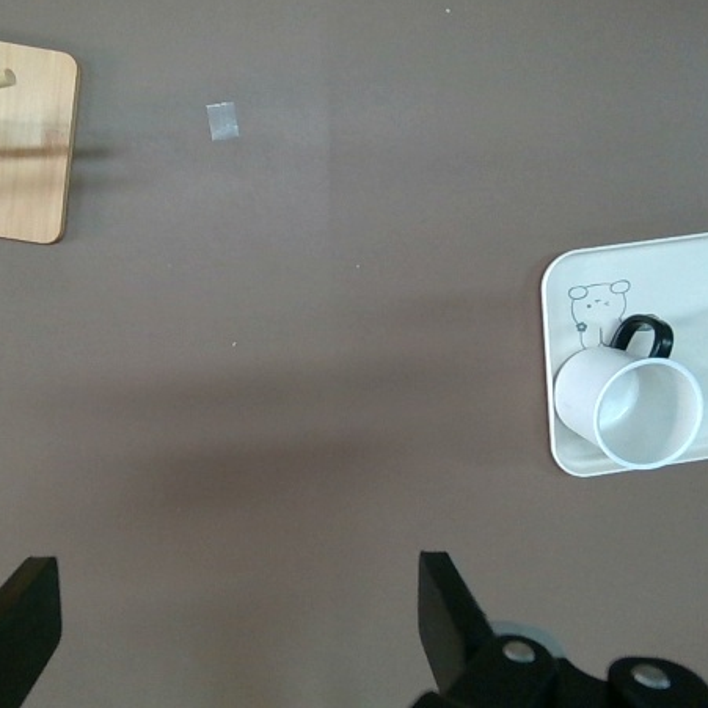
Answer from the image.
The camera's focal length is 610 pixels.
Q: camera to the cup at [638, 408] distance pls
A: 576 mm
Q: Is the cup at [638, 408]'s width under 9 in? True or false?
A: true
